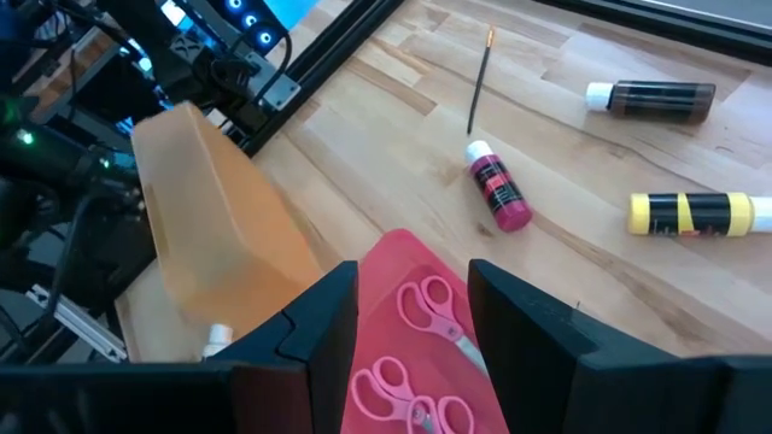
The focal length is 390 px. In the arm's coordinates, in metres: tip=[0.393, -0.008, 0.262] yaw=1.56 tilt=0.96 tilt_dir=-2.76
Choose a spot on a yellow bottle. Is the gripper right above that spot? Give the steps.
Yellow bottle: pixel (688, 215)
Spot straight below the gripper: (556, 378)
Error right in the image ≈ 0.120 m
Error up in the image ≈ 0.108 m
Image right, in the arm's axes = (cos(yaw), sin(yaw)) = (cos(1.56), sin(1.56)) = (0.011, 1.000)
Image up, in the arm's axes = (-sin(yaw), cos(yaw)) = (-1.000, 0.011)
Move = error right × image right + error up × image up = 0.120 × (0.011, 1.000) + 0.108 × (-1.000, 0.011) = (-0.107, 0.121) m
New position = tip + move = (0.393, -0.008) + (-0.107, 0.121) = (0.286, 0.113) m
Length of the move = √((-0.107)² + 0.121²) = 0.162 m
Lined up (within 0.02 m)? 0.162 ≥ 0.02, so no
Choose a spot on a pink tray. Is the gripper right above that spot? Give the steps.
Pink tray: pixel (401, 261)
Spot straight below the gripper: (556, 378)
Error right in the image ≈ -0.120 m
Error up in the image ≈ 0.114 m
Image right, in the arm's axes = (cos(yaw), sin(yaw)) = (cos(1.56), sin(1.56)) = (0.011, 1.000)
Image up, in the arm's axes = (-sin(yaw), cos(yaw)) = (-1.000, 0.011)
Move = error right × image right + error up × image up = -0.120 × (0.011, 1.000) + 0.114 × (-1.000, 0.011) = (-0.115, -0.119) m
New position = tip + move = (0.393, -0.008) + (-0.115, -0.119) = (0.278, -0.127) m
Length of the move = √((-0.115)² + (-0.119)²) = 0.165 m
Lined up (within 0.02 m)? 0.165 ≥ 0.02, so no
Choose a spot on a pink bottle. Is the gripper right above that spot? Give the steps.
Pink bottle: pixel (513, 215)
Spot straight below the gripper: (556, 378)
Error right in the image ≈ -0.006 m
Error up in the image ≈ 0.137 m
Image right, in the arm's axes = (cos(yaw), sin(yaw)) = (cos(1.56), sin(1.56)) = (0.011, 1.000)
Image up, in the arm's axes = (-sin(yaw), cos(yaw)) = (-1.000, 0.011)
Move = error right × image right + error up × image up = -0.006 × (0.011, 1.000) + 0.137 × (-1.000, 0.011) = (-0.137, -0.004) m
New position = tip + move = (0.393, -0.008) + (-0.137, -0.004) = (0.256, -0.012) m
Length of the move = √((-0.137)² + (-0.004)²) = 0.137 m
Lined up (within 0.02 m)? 0.137 ≥ 0.02, so no
